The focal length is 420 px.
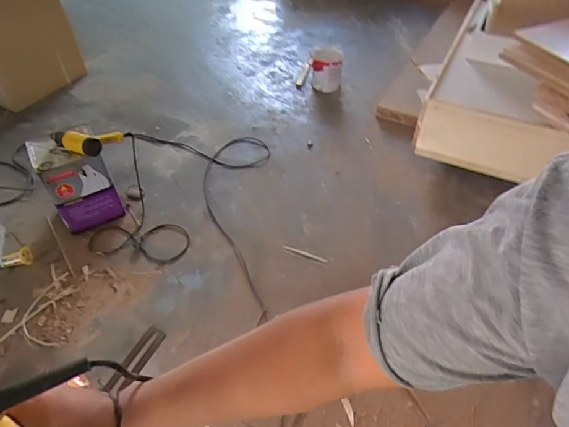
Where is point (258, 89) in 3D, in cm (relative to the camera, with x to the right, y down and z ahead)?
(-16.8, -79.3, 267.7)

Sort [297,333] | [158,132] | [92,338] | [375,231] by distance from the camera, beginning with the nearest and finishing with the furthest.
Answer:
[297,333]
[92,338]
[375,231]
[158,132]

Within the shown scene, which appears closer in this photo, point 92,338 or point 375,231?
point 92,338

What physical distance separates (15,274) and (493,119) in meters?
2.065

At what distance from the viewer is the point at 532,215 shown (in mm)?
218

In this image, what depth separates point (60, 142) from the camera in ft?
5.392

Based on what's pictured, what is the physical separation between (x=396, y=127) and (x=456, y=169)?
49.2 centimetres

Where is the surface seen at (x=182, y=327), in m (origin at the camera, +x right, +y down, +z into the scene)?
(-0.372, 0.417, 1.529)

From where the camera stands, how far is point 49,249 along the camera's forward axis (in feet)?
5.621

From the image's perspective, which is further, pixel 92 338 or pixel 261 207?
pixel 261 207

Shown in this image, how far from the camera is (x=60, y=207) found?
1.705 metres

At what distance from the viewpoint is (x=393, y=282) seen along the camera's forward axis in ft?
1.042

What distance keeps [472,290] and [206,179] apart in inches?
73.25

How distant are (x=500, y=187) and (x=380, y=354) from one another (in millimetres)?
1871

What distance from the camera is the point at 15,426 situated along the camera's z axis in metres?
0.336

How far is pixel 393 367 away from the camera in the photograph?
305 millimetres

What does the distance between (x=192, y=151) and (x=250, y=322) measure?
0.986m

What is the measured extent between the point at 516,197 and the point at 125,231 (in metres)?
1.749

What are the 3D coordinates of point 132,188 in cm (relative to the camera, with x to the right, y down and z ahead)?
(-72.6, -11.9, 199.4)

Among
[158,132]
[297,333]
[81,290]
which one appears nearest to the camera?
[297,333]

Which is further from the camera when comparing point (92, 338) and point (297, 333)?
point (92, 338)

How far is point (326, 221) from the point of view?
192.9 cm

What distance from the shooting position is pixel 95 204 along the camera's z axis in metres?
1.747
